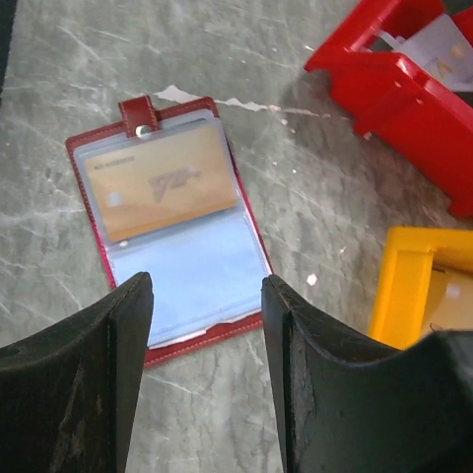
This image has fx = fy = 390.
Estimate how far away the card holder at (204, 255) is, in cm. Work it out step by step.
Physical span ≈ 16.3 cm
Edge pixels: (130, 100), (213, 342)
Span in the image = √((213 − 130)² + (342 − 100)²) = 256 px
Distance from the camera = focal length × physical span ÷ span in the image = 390 × 16.3 ÷ 256 = 24.8 cm
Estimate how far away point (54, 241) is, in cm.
25.4
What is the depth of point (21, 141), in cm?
25.8
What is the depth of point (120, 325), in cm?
10.3
